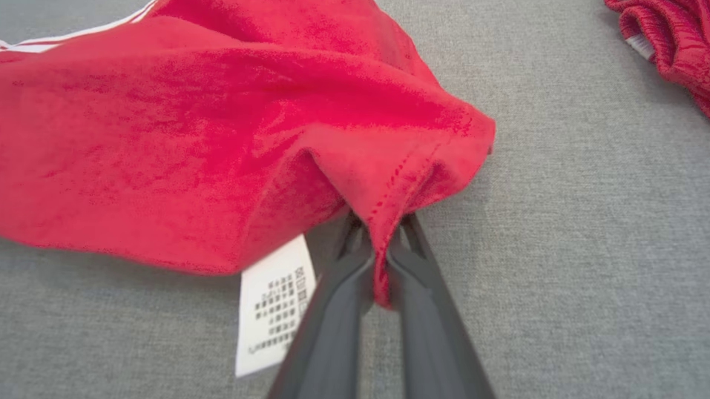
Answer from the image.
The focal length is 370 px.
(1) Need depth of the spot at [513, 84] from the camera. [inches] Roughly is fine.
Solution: 8 in
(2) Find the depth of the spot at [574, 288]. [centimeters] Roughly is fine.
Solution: 14 cm
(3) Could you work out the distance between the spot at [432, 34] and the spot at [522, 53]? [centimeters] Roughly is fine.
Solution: 6 cm
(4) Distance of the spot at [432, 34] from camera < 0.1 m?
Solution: no
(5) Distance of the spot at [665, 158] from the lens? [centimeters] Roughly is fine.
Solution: 17 cm
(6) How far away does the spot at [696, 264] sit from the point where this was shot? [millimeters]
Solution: 144 mm
